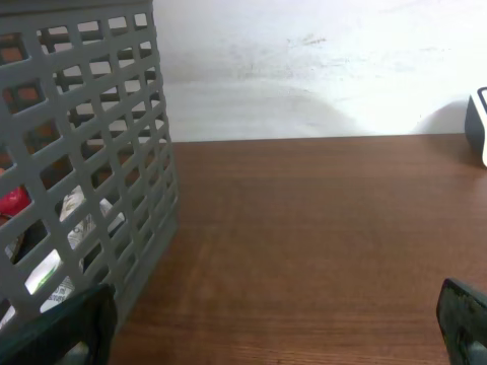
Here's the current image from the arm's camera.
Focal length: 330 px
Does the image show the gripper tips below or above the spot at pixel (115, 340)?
above

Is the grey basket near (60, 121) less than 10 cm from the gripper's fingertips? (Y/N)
N

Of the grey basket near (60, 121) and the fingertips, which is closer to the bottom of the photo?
the fingertips

